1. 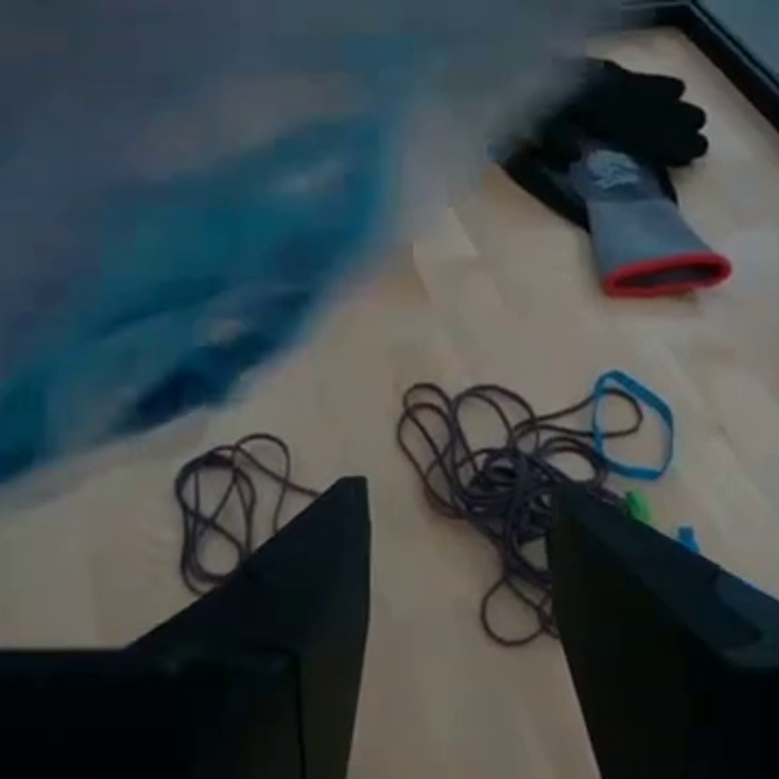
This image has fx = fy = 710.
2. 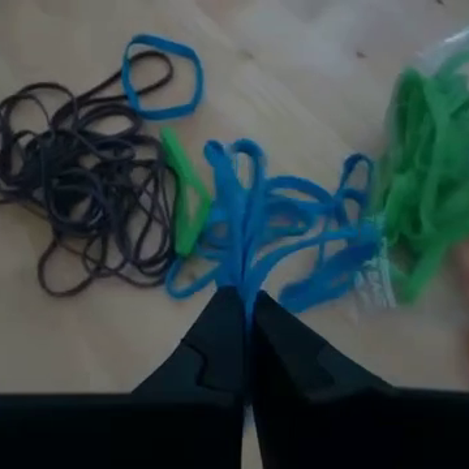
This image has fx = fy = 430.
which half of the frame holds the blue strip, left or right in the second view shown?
left
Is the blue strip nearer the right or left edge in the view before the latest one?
right
